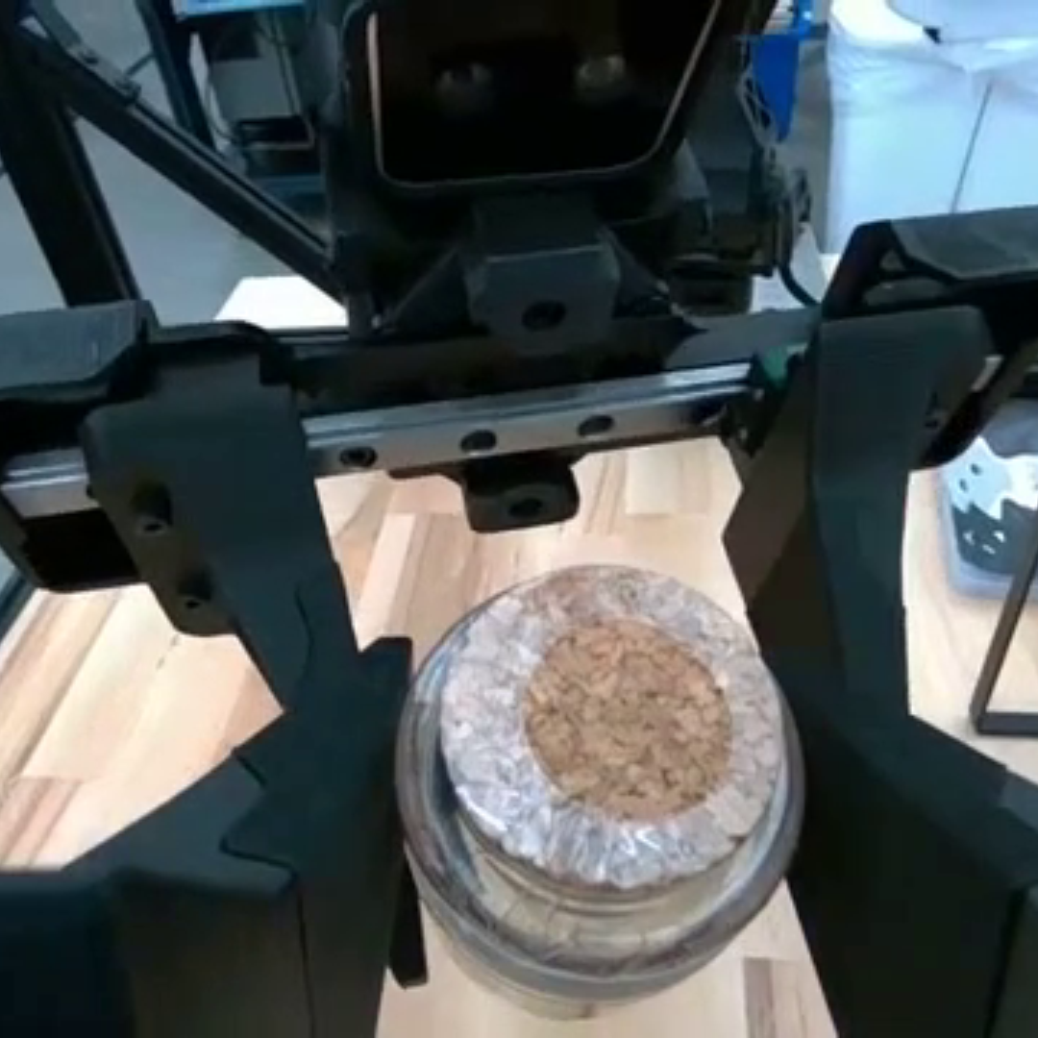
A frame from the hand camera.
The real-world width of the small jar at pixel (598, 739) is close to 1.4 inches.
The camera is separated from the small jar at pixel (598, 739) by 3.2 inches.
